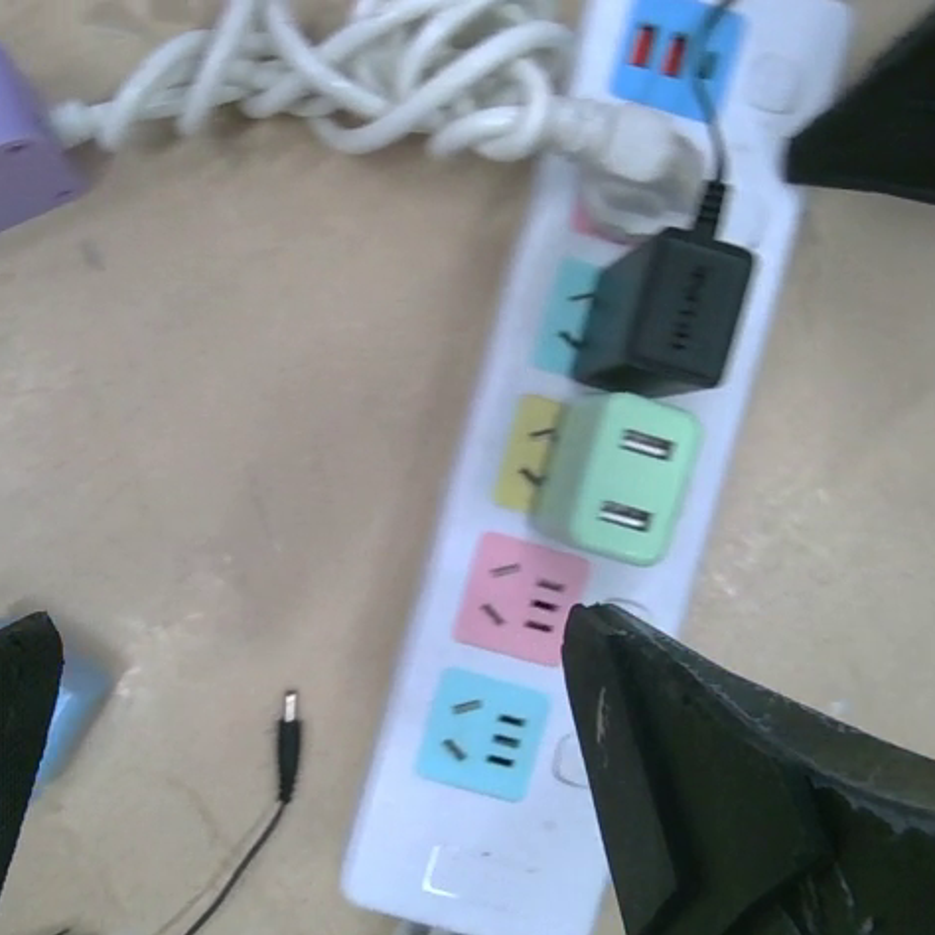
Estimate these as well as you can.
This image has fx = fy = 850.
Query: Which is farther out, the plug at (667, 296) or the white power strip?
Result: the white power strip
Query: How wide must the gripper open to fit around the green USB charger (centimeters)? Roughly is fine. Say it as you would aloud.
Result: four centimetres
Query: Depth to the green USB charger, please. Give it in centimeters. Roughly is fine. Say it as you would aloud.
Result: twenty-one centimetres
